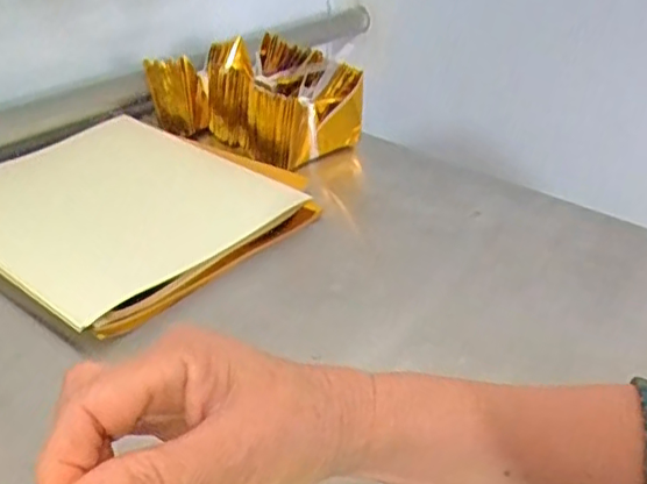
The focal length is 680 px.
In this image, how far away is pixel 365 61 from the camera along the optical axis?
38.35 inches

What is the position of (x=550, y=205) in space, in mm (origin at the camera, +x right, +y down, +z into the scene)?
(187, -30, 557)

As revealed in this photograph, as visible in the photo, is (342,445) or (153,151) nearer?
(342,445)

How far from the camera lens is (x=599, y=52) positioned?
0.562 m

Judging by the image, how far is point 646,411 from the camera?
292 mm

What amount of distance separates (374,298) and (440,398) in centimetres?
17.1

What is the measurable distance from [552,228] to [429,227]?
0.093 meters

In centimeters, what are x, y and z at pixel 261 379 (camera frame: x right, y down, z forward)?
(-2.3, 5.2, 25.6)

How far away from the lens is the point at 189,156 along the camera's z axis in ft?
1.994

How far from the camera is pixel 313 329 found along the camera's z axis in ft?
1.402

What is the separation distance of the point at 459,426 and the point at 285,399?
7.6cm

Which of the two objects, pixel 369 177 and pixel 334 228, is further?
pixel 369 177

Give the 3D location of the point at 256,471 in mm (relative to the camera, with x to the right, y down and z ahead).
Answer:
(-24, 82, 243)

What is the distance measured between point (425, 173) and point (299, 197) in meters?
0.115

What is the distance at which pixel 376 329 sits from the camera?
43.3cm

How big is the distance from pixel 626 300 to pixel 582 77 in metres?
0.267

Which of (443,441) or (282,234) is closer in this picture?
(443,441)

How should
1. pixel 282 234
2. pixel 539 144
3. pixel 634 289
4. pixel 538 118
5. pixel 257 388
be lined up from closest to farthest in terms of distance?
1. pixel 257 388
2. pixel 634 289
3. pixel 282 234
4. pixel 538 118
5. pixel 539 144

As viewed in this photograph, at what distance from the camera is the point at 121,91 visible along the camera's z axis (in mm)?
675

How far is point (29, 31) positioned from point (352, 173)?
338 millimetres

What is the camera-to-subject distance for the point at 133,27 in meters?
0.678

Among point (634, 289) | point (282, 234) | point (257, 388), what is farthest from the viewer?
point (282, 234)

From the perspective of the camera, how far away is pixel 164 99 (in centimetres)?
66.5
